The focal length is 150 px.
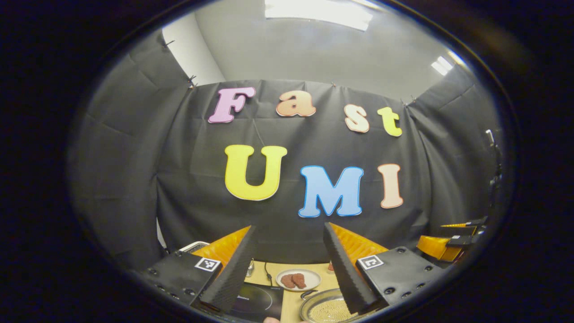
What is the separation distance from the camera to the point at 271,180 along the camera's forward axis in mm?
731

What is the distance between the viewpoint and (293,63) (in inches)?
69.84

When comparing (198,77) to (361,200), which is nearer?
(361,200)

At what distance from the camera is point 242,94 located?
90.3 centimetres

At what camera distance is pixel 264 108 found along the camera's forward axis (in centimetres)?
85.5

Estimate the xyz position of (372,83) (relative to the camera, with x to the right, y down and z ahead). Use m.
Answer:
(1.477, -1.533, 1.764)

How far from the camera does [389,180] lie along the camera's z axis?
0.690 m

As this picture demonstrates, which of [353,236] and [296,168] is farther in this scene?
[296,168]

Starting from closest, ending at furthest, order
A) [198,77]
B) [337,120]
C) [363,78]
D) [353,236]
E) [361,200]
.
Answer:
[353,236]
[361,200]
[337,120]
[198,77]
[363,78]

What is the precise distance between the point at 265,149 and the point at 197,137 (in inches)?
18.35

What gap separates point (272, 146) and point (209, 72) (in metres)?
2.114

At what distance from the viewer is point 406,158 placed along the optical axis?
729mm

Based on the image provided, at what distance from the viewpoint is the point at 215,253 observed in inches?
3.22

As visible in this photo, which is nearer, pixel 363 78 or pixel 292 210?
pixel 292 210

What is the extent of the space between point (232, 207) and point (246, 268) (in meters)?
0.677

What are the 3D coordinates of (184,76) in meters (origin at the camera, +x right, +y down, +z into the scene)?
(-0.922, -0.886, 0.812)

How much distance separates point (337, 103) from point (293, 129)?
1.282 feet

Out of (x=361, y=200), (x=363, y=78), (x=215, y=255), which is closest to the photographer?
(x=215, y=255)

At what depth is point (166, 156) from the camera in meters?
0.712

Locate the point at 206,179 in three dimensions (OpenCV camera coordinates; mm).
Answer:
(-450, 107, 718)

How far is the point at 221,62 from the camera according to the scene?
1739mm

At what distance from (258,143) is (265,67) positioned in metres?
2.027

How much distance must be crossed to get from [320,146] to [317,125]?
159 millimetres
